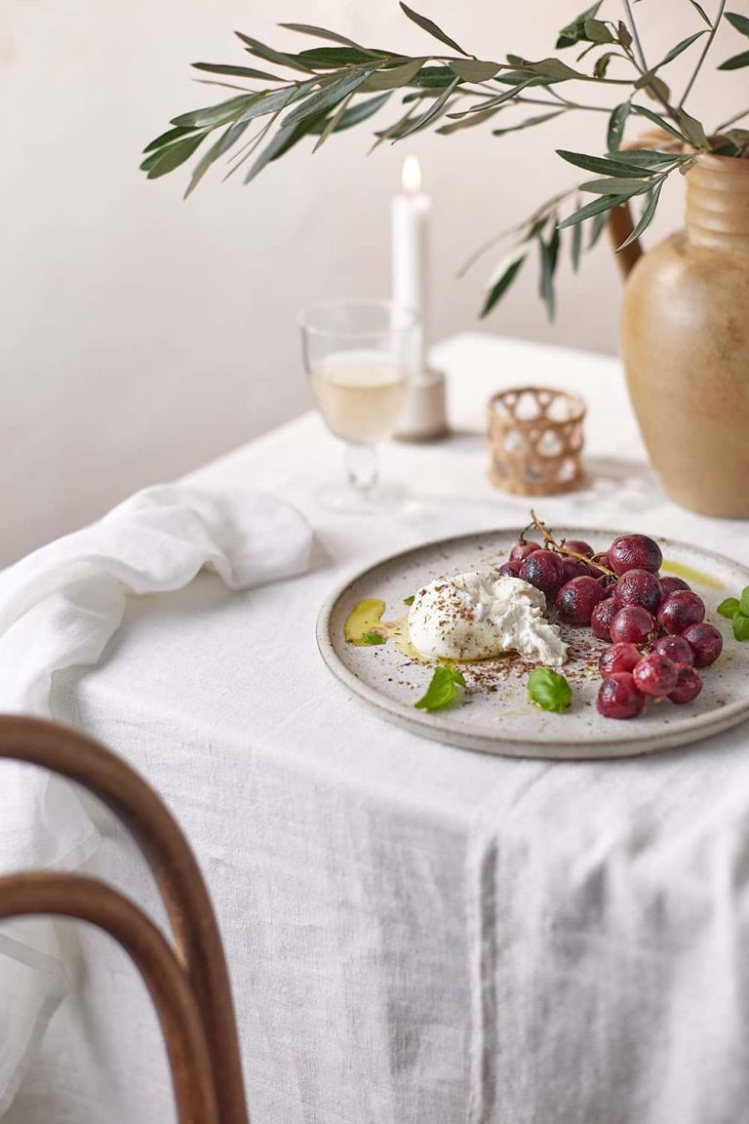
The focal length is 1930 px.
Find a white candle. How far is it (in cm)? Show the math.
Location: (413, 258)
Edges: (408, 156), (416, 381)
Size in pixels = sqrt((416 - 408)^2 + (381 - 156)^2) = 225 px
Real size: about 15.6 cm
Depth = focal length * real size / size in pixels = 1930 * 15.6 / 225 = 133.8 cm
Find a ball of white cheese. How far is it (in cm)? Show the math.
Location: (483, 620)
Edges: (410, 611), (558, 629)
Size in pixels = sqrt((558 - 410)^2 + (629 - 611)^2) = 149 px
Real size: about 7.8 cm
Depth = focal length * real size / size in pixels = 1930 * 7.8 / 149 = 101.0 cm
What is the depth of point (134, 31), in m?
1.662
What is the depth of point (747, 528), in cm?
118.4
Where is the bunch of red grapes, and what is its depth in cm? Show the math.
Location: (627, 619)
Edges: (524, 541), (701, 688)
Size in pixels = sqrt((701 - 524)^2 + (688 - 541)^2) = 230 px
Real size: about 12.0 cm
Depth = focal length * real size / size in pixels = 1930 * 12.0 / 230 = 100.7 cm
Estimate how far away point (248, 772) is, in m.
0.965
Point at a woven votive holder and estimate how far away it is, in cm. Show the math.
Location: (535, 441)
Edges: (532, 386), (539, 495)
Size in pixels = sqrt((539 - 532)^2 + (495 - 386)^2) = 109 px
Real size: about 7.0 cm
Depth = focal length * real size / size in pixels = 1930 * 7.0 / 109 = 123.9 cm
